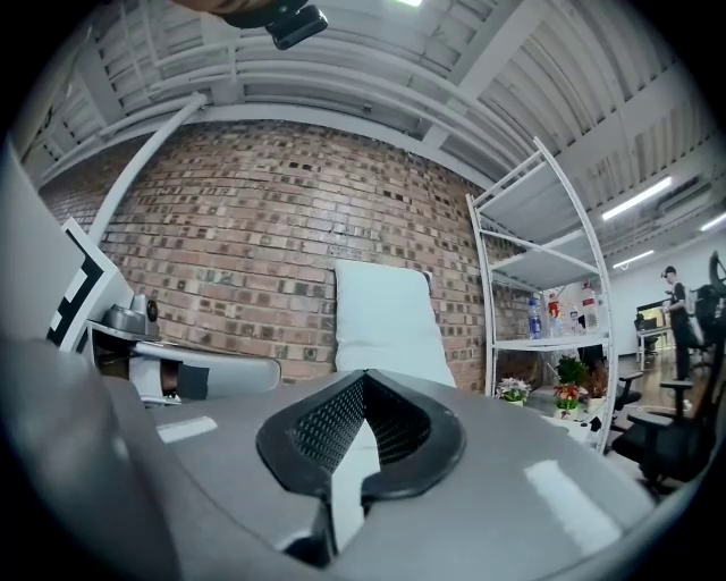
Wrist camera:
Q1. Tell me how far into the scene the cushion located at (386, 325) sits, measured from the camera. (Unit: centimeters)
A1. 47.9 cm

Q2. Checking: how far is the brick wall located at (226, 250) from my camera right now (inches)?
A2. 23.2 in

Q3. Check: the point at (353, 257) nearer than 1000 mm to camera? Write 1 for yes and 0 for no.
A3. 1

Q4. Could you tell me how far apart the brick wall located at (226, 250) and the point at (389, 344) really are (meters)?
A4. 0.727 m

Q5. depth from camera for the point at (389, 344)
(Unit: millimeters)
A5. 452 mm

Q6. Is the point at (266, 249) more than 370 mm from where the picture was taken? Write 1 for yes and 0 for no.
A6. 1

